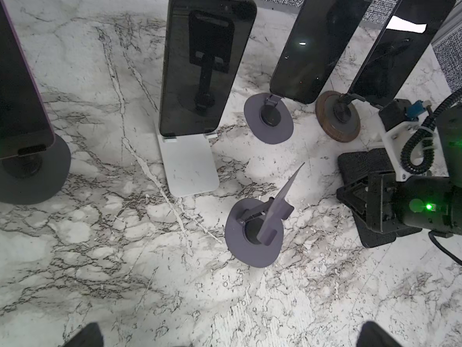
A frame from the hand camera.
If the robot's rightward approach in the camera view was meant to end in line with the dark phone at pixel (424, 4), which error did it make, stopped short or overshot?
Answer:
stopped short
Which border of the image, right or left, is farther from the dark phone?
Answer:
left
